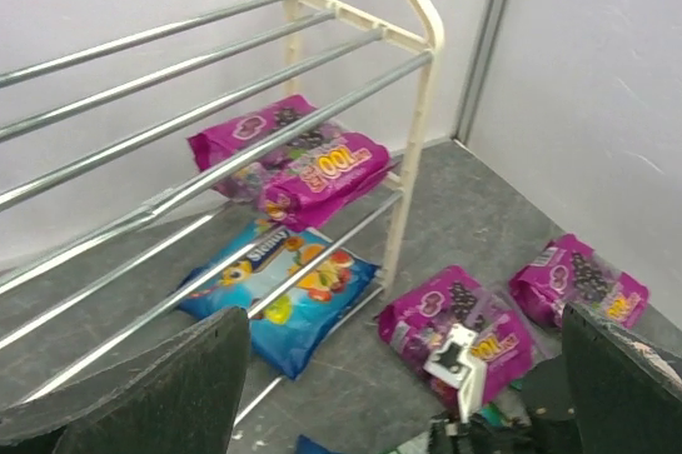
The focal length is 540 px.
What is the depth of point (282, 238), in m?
0.698
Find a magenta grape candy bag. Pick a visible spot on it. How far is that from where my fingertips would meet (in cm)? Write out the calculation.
Where the fingertips would meet: pixel (403, 318), depth: about 14.9 cm
Magenta grape candy bag: pixel (341, 168), depth: about 53.0 cm
Forward = object depth - fingertip depth = 53.0 - 14.9 = 38.1 cm
Right of the fingertips: about -6.6 cm
Down from the fingertips: about -9.9 cm
Straight-line distance = sqrt(forward^2 + right^2 + down^2) = sqrt(38.1^2 + (-6.6)^2 + (-9.9)^2) = 39.9 cm
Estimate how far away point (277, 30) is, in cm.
47.8
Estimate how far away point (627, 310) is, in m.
0.747
